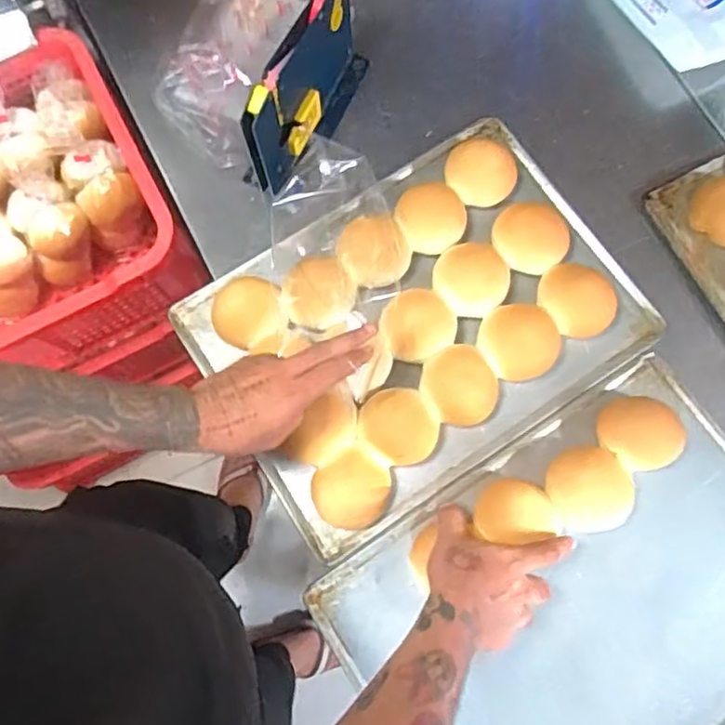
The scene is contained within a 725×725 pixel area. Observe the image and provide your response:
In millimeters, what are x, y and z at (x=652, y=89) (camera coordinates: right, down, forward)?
(353, -332, 794)

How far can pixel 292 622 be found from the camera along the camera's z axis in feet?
4.264

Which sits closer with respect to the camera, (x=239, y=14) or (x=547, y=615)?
(x=547, y=615)

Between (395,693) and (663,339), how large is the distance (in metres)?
0.485

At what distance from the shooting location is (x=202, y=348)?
0.732 meters

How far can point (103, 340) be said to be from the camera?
900 millimetres

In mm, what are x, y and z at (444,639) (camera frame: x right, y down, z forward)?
(59, 198, 468)

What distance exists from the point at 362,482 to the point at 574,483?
8.24 inches

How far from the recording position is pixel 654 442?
0.653 meters

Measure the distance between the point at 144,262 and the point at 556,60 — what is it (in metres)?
0.548

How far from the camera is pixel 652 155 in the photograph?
0.757 meters

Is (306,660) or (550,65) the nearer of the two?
(550,65)

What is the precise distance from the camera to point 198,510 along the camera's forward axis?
862mm

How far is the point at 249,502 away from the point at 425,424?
0.764 metres

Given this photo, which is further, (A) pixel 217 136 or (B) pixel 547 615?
(A) pixel 217 136

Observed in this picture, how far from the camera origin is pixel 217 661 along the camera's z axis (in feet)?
1.267

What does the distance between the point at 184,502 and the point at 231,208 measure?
38.3cm

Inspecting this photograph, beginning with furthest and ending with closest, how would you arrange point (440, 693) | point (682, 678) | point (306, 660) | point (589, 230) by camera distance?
point (306, 660) → point (589, 230) → point (682, 678) → point (440, 693)

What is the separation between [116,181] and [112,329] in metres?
0.196

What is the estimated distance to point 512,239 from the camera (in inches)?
28.55

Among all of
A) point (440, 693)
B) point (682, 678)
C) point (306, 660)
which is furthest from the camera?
point (306, 660)

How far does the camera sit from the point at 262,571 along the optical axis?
4.427ft

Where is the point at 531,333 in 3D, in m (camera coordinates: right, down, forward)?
(0.174, -0.030, 0.675)
